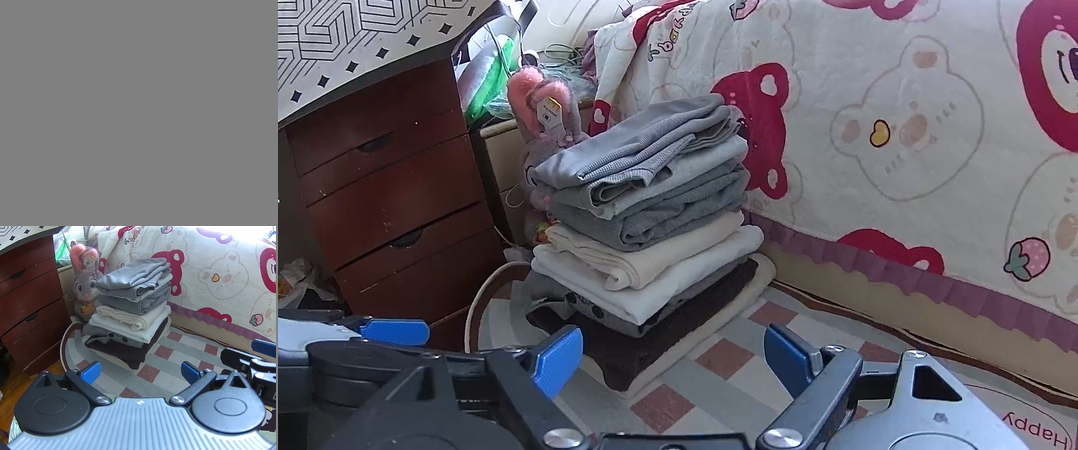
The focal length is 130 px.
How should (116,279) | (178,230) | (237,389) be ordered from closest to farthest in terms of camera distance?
(237,389) < (116,279) < (178,230)

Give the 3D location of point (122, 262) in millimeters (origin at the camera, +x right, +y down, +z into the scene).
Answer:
(-99, -431, 679)

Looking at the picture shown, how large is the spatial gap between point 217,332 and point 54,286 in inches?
31.08

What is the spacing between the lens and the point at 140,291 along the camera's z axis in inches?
13.24

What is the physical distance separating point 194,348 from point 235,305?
29.5cm

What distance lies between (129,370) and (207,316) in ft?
1.469

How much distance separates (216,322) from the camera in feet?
1.823

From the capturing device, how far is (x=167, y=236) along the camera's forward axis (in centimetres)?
51.2

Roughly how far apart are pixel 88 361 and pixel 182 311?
1.692 ft

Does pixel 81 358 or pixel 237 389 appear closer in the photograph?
pixel 237 389

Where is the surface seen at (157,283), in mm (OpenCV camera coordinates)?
(58, -163, 385)

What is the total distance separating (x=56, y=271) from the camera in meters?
0.384

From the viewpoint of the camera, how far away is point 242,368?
101mm

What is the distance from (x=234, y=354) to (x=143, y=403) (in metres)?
0.119

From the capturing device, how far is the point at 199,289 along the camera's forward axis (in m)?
0.534

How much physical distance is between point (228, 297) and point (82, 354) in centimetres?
70.9

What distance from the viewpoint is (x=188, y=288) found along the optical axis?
1.842ft

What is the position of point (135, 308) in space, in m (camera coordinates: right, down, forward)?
(-0.012, -0.076, 0.364)

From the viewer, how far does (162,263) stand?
42.7cm

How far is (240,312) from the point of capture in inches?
17.98

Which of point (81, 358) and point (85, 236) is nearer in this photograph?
point (81, 358)

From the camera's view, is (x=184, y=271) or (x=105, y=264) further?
(x=105, y=264)

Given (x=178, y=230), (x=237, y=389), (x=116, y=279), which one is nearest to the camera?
(x=237, y=389)
